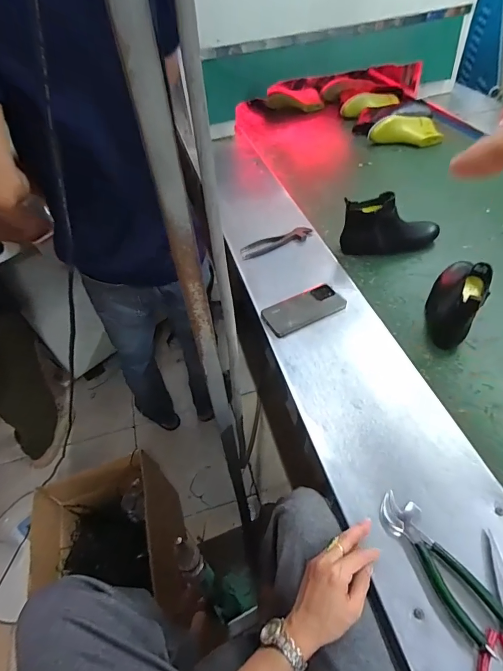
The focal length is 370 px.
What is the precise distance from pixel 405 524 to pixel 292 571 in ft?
0.544

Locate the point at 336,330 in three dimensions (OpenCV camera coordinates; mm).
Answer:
(174, -11, 763)

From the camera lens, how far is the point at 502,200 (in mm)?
1006

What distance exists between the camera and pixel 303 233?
958mm

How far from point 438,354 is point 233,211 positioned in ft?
2.134

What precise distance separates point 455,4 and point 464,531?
5.594 feet

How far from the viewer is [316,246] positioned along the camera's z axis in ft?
3.102

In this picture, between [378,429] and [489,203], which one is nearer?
[378,429]

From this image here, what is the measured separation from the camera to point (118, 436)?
1.517 metres

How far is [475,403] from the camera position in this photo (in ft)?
2.159

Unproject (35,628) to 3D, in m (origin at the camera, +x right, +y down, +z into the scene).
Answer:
(-0.275, 0.373, 0.473)

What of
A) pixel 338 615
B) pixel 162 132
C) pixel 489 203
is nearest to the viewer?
pixel 162 132

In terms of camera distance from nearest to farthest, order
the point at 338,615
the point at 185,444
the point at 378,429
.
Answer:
the point at 338,615, the point at 378,429, the point at 185,444

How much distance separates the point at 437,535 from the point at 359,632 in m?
0.166

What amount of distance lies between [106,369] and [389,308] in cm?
136.1

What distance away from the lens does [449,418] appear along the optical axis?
60.7cm

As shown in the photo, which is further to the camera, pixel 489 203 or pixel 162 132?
pixel 489 203

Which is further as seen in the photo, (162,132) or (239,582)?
(239,582)

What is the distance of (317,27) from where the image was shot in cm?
132.4

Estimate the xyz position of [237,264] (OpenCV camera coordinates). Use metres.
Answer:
(-0.034, -0.178, 0.927)

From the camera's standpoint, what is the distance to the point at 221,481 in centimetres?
133.4

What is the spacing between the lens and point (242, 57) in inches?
49.81

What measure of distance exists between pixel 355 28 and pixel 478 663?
5.794ft
